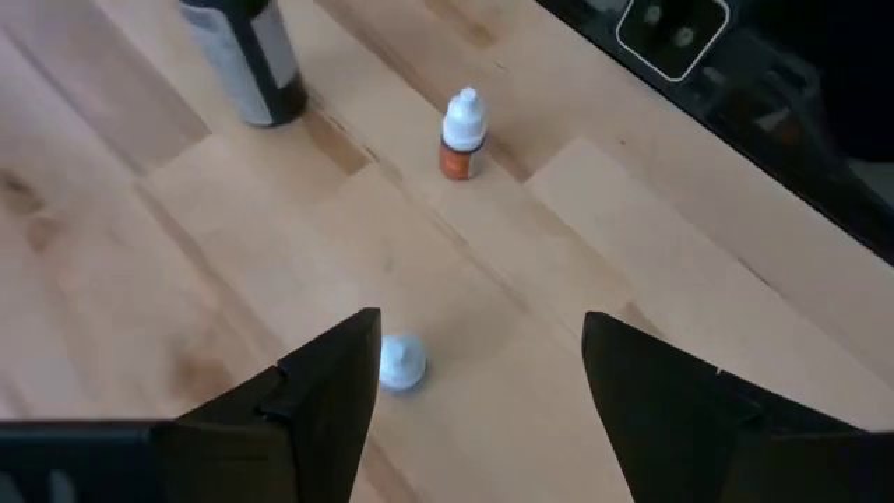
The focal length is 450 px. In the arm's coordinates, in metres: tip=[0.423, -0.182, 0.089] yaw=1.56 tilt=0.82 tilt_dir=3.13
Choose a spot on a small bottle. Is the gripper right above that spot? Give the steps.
Small bottle: pixel (402, 362)
Going straight down, the gripper lands at: (479, 389)
Gap right in the picture ~ -0.025 m
Gap up in the picture ~ 0.001 m
Picture right, in the arm's axes = (cos(yaw), sin(yaw)) = (cos(1.56), sin(1.56)) = (0.011, 1.000)
Picture up, in the arm's axes = (-sin(yaw), cos(yaw)) = (-1.000, 0.011)
Move = gap right * picture right + gap up * picture up = -0.025 * (0.011, 1.000) + 0.001 * (-1.000, 0.011) = (-0.001, -0.025) m
Target = tip + move = (0.423, -0.182) + (-0.001, -0.025) = (0.422, -0.207) m
Length of the move = sqrt((-0.001)**2 + (-0.025)**2) = 0.025 m
Lined up (within 0.02 m)? 0.025 >= 0.02, so no
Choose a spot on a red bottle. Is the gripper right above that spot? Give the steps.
Red bottle: pixel (461, 136)
Going straight down, the gripper lands at: (479, 389)
Gap right in the picture ~ -0.006 m
Gap up in the picture ~ 0.091 m
Picture right, in the arm's axes = (cos(yaw), sin(yaw)) = (cos(1.56), sin(1.56)) = (0.011, 1.000)
Picture up, in the arm's axes = (-sin(yaw), cos(yaw)) = (-1.000, 0.011)
Move = gap right * picture right + gap up * picture up = -0.006 * (0.011, 1.000) + 0.091 * (-1.000, 0.011) = (-0.091, -0.005) m
Target = tip + move = (0.423, -0.182) + (-0.091, -0.005) = (0.332, -0.187) m
Length of the move = sqrt((-0.091)**2 + (-0.005)**2) = 0.091 m
Lined up (within 0.02 m)? 0.091 >= 0.02, so no
